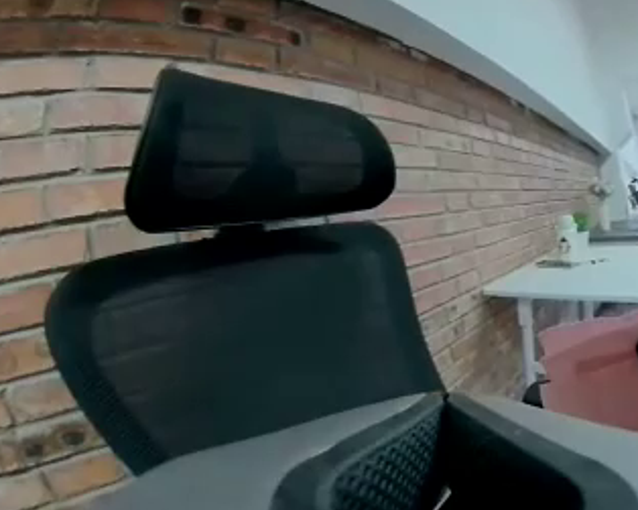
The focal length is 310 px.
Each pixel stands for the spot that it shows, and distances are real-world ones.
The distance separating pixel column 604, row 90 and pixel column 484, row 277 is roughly 2.84 m.
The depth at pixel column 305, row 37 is 0.60 m.
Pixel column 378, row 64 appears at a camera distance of 0.70 m.
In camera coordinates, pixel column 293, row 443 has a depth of 0.08 m.
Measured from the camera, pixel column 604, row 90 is 1.81 m away.
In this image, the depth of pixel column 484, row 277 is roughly 0.91 m.
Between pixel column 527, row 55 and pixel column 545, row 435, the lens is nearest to pixel column 545, row 435.
